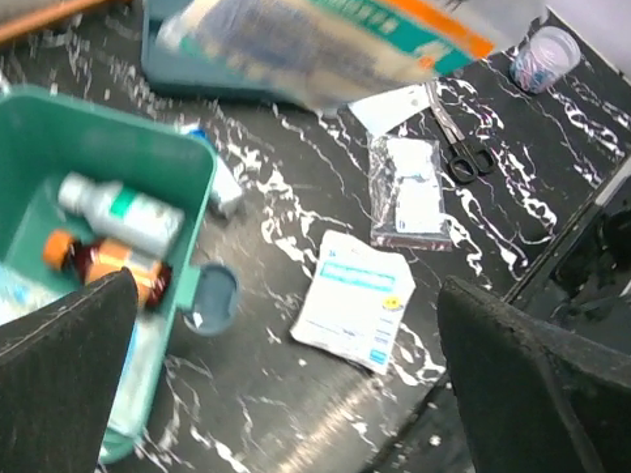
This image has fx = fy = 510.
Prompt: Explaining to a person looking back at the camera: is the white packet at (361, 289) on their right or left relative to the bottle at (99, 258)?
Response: left

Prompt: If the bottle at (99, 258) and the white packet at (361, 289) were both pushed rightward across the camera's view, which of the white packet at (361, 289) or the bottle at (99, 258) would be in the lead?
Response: the white packet

